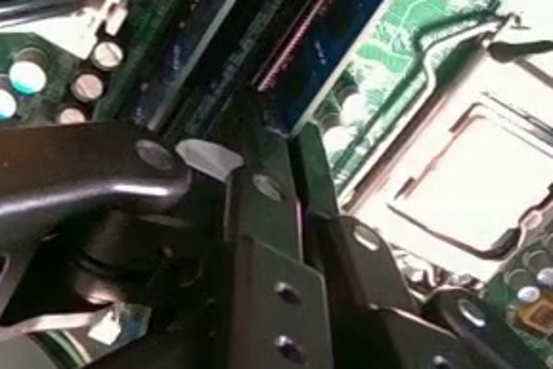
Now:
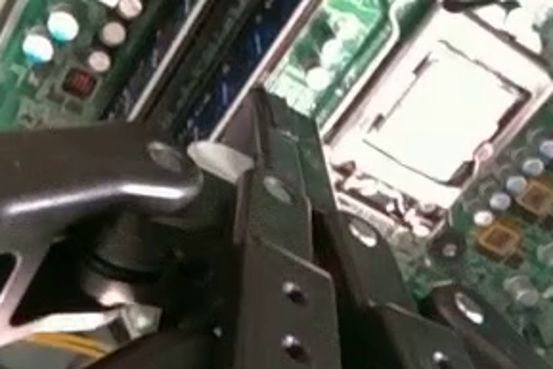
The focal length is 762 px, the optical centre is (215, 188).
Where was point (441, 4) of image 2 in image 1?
[486, 50]
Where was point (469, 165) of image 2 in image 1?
[514, 233]
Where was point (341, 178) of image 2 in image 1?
hidden
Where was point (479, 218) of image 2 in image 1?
[523, 294]
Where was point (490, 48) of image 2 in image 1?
[544, 101]
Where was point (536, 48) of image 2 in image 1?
out of view
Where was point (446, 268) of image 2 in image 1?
hidden
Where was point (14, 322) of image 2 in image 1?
on the gripper
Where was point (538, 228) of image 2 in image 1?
out of view
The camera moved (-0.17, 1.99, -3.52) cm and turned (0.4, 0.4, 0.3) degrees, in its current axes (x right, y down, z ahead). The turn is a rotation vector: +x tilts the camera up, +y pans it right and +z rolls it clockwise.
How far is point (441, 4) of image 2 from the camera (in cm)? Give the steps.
Match in image 1: (486, 50)
Lens distortion: small
Without the rotation = (486, 50) rotated by (-0.4, -0.4, -0.3) degrees = (479, 54)
Parallax in y = 54 - 4 = 50 px
Pixels from centre = 54 - 188 = -134 px
Depth = (focal length · move down - pixels from centre · move ahead) / parallax = (762 · 1.99 - (-134) · (-3.52)) / 50 = (1516.38 - 471.68) / 50 = 1044.7 / 50 = 20.9 cm
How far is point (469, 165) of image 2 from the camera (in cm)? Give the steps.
Match in image 1: (514, 233)
Lens distortion: small
Without the rotation = (514, 233) rotated by (-0.4, -0.4, -0.3) degrees = (508, 237)
Parallax in y = 237 - 165 = 72 px
Pixels from centre = 237 - 188 = 49 px
Depth = (focal length · move down - pixels from centre · move ahead) / parallax = (762 · 1.99 - 49 · (-3.52)) / 72 = (1516.38 - (-172.48)) / 72 = 1688.86 / 72 = 23.5 cm
